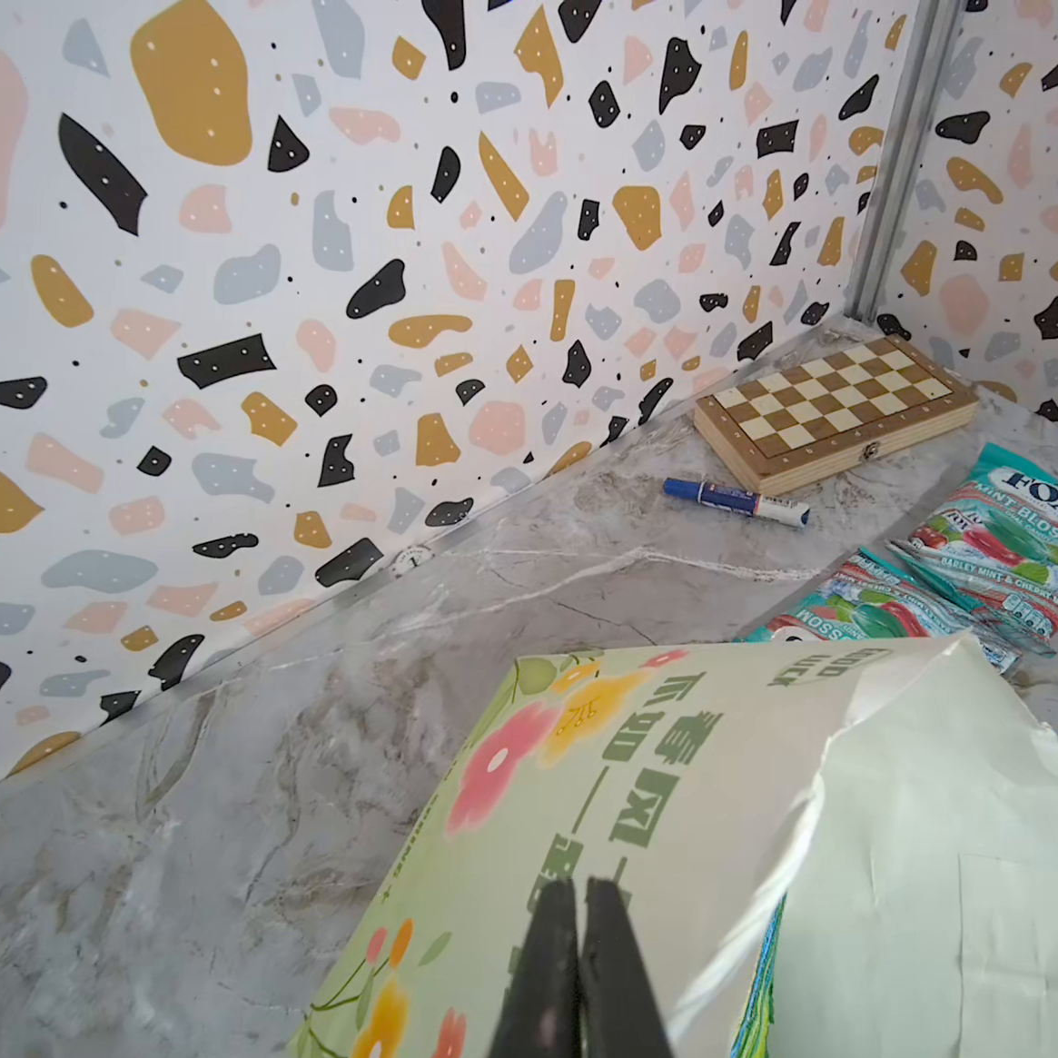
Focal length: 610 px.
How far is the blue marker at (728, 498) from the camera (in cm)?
53.2
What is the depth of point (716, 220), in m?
0.57
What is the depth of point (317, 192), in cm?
37.1
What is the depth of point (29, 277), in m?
0.32
